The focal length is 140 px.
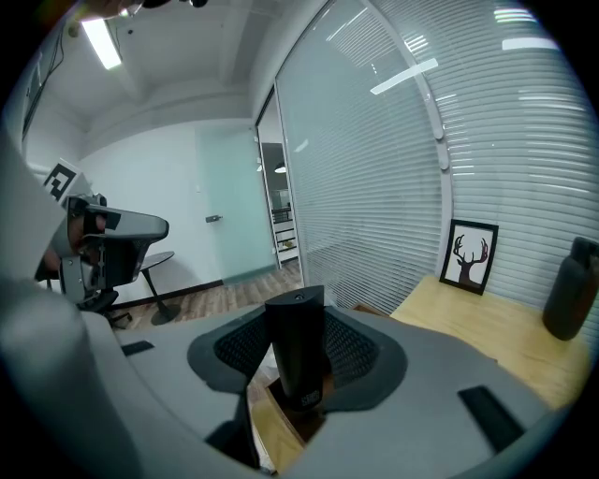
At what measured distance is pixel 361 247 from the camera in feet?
2.392

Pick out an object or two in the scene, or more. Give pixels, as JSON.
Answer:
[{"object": "remote control", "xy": [298, 362]}]

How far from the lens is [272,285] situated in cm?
193.6

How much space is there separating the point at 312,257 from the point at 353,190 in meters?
0.735

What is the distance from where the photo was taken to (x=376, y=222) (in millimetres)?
611

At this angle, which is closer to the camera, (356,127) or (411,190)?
(411,190)

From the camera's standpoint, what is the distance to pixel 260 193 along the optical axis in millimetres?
2075

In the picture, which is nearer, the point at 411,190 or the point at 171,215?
the point at 411,190

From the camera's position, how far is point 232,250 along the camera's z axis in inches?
79.40

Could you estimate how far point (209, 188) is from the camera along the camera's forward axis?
5.686 ft

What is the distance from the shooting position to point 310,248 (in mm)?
1249

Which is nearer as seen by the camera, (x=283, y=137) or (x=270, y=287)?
(x=283, y=137)

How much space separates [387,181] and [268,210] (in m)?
1.880

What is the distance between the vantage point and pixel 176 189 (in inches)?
60.70

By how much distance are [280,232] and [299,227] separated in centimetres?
116.1

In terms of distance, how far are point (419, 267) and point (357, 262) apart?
0.348 metres

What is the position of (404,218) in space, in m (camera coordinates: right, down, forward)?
(0.417, -0.077, 0.488)

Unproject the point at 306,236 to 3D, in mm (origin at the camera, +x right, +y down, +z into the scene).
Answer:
(55, -12, 1250)
